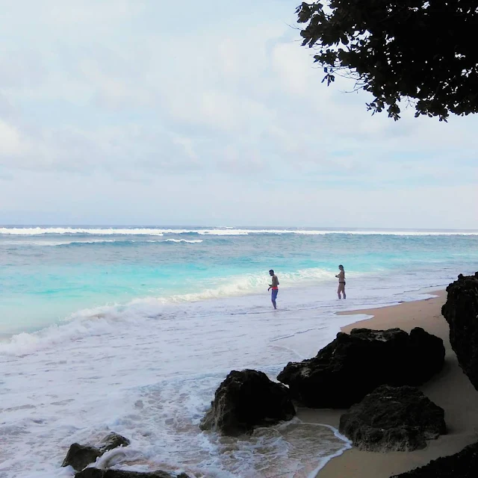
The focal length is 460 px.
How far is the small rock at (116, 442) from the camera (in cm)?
515.2
